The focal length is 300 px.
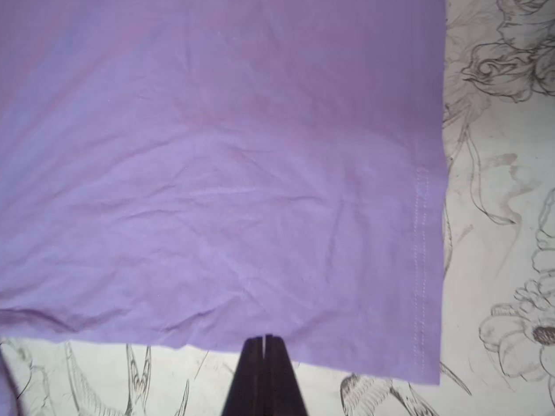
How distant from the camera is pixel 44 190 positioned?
10.07 inches

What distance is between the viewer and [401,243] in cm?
24.7

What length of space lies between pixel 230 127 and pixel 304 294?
14.5 centimetres

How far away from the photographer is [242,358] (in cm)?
8.4

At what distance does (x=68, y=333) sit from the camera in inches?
10.72

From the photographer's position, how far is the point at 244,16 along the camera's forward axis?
23.1 centimetres

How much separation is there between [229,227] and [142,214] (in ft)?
0.257

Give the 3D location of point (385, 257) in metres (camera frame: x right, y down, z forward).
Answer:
(0.087, 0.036, 0.250)

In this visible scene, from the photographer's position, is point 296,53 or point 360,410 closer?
point 296,53

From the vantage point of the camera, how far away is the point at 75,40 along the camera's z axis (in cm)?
23.9

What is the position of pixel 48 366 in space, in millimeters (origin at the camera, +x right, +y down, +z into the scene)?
(-216, 138, 278)

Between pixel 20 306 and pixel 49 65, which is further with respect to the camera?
pixel 20 306

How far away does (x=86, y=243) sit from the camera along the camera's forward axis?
10.27 inches

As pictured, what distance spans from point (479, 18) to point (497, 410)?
290mm

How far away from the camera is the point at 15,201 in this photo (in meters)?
0.259

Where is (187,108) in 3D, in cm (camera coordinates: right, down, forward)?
(-7.6, -7.9, 24.2)

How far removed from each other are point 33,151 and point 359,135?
285mm

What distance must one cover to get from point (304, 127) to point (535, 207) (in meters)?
0.187

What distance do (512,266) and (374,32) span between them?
0.203 m

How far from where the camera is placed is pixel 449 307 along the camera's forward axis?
9.96 inches

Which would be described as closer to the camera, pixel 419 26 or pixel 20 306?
pixel 419 26
